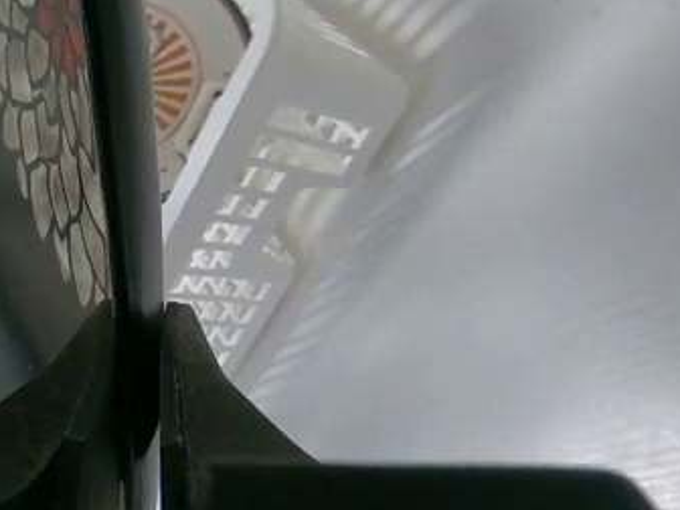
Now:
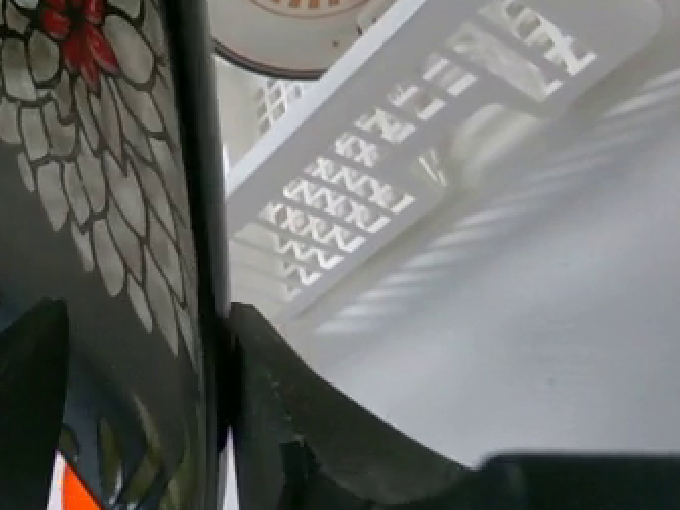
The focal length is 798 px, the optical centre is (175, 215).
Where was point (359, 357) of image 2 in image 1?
hidden
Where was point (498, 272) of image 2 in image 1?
[358, 322]
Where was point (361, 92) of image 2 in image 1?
[196, 213]
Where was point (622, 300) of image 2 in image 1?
[457, 315]
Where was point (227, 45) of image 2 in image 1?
hidden
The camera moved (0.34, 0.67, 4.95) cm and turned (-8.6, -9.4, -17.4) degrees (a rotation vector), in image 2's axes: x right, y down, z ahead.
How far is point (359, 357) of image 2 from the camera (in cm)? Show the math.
Same point in image 1: hidden, so can't triangulate
Depth ≈ 49.6 cm
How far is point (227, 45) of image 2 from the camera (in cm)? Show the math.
Same point in image 1: hidden, so can't triangulate
Depth ≈ 54.2 cm
